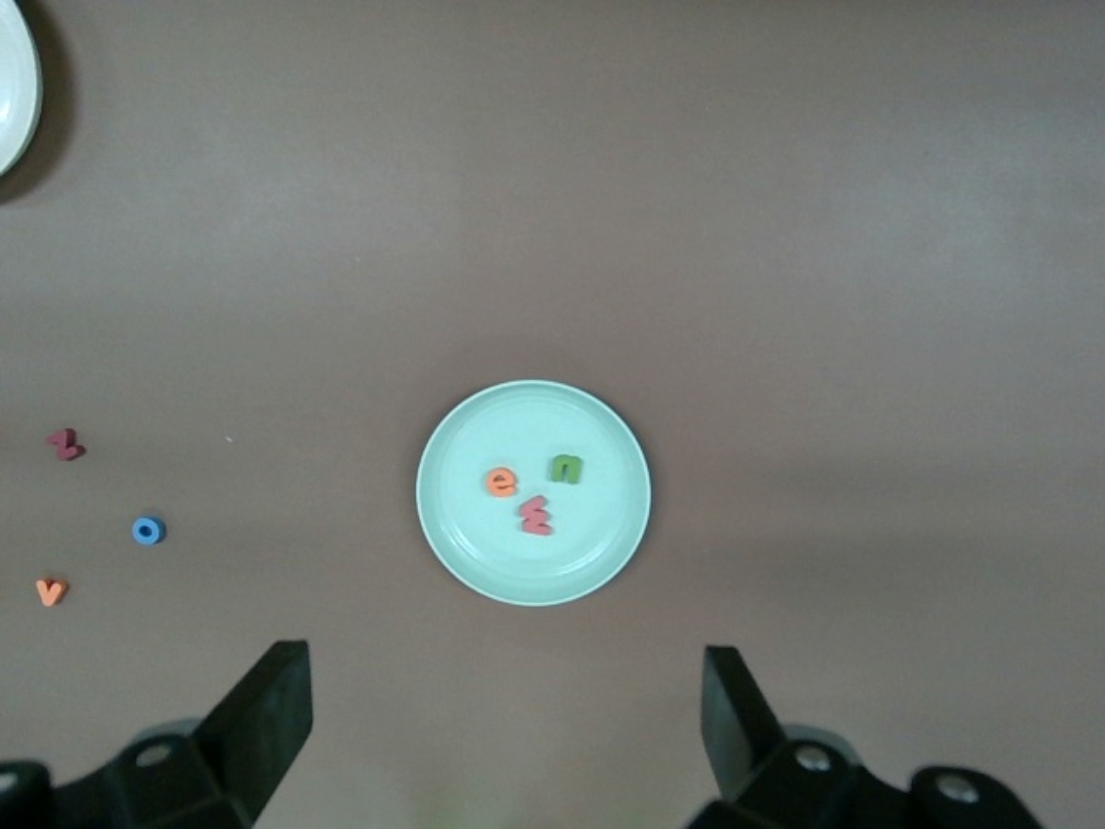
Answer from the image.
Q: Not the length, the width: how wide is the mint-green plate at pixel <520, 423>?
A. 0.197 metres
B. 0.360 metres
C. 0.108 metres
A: A.
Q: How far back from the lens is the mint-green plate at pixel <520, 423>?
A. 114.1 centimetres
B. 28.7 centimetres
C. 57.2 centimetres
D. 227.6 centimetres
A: C.
